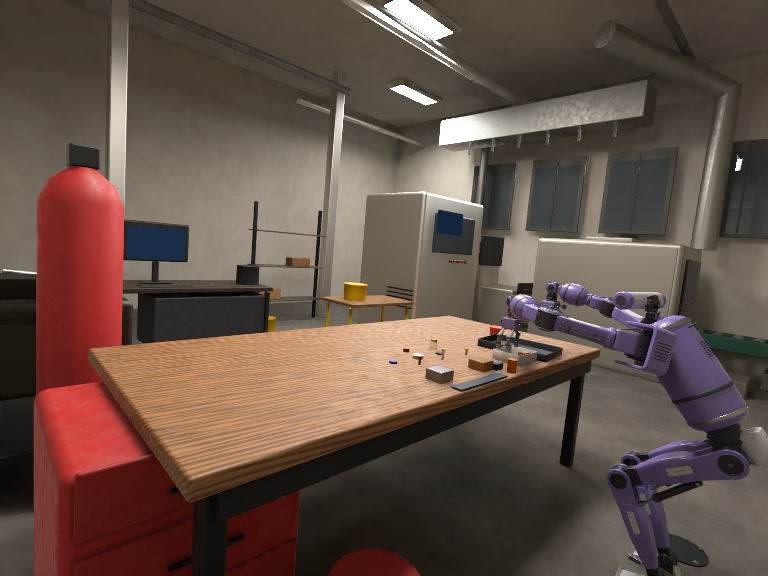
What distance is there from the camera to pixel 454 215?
19.305 feet

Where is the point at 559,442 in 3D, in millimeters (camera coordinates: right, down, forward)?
(1341, 1180, 3140)

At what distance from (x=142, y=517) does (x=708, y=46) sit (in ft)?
25.257

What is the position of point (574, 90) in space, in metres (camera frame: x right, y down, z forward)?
(3.374, -3.498, 7.280)

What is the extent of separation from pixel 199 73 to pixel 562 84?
6.235 meters

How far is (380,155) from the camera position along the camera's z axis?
10.094 m

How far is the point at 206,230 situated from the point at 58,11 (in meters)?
3.541

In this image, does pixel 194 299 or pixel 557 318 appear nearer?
pixel 557 318

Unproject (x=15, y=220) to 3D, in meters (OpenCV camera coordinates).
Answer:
(-5.082, -0.931, 5.668)

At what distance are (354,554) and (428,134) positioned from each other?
950.2 cm

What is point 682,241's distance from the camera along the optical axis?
617.1 cm

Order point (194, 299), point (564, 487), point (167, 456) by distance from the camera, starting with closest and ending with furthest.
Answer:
point (167, 456) → point (564, 487) → point (194, 299)

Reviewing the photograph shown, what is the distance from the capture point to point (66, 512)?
0.990 meters

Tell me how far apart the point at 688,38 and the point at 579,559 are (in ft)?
21.185

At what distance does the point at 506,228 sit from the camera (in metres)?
8.082

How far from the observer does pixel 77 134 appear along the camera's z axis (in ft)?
19.719

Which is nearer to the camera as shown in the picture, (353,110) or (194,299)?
(194,299)

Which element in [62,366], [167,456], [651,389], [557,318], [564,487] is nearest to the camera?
[167,456]

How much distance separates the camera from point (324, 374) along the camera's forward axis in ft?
5.624

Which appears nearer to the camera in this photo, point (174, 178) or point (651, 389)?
point (651, 389)

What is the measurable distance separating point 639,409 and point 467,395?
3302 millimetres

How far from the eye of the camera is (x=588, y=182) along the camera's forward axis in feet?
23.373

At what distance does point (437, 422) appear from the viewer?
1570mm
